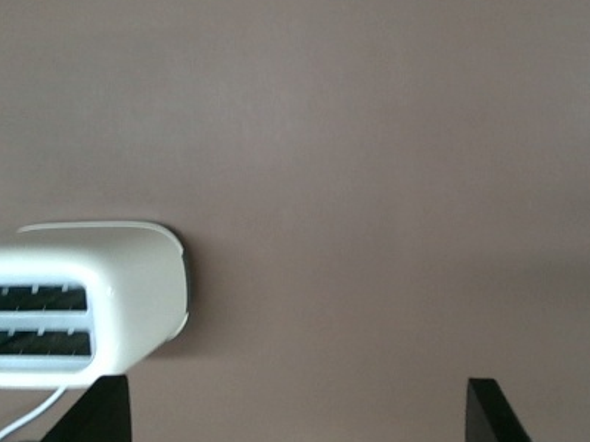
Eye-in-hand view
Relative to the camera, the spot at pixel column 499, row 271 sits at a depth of 59.3 cm.
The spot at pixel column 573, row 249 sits 57.5 cm from the camera.
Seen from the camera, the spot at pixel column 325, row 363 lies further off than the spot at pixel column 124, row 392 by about 48.8 cm.
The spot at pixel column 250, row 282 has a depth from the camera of 64.6 cm.
